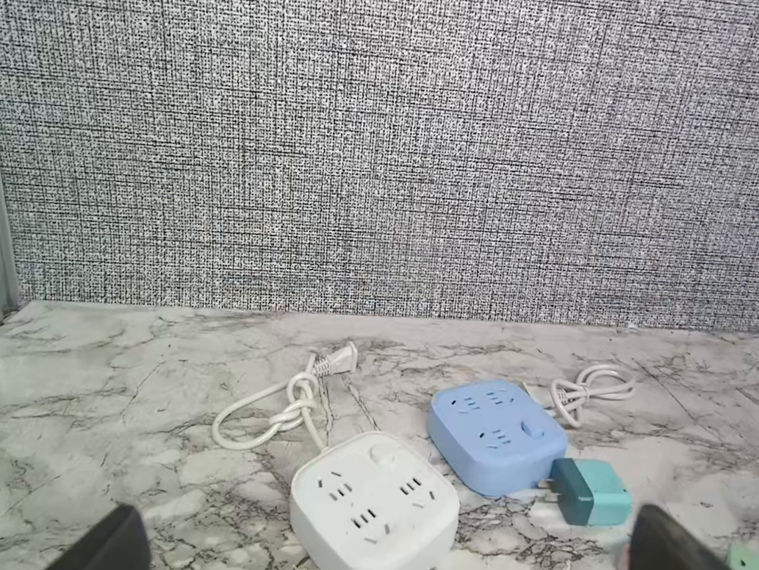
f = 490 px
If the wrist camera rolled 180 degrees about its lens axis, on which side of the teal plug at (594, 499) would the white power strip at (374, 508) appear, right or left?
right

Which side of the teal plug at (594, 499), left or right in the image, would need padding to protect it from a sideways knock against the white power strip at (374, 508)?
left

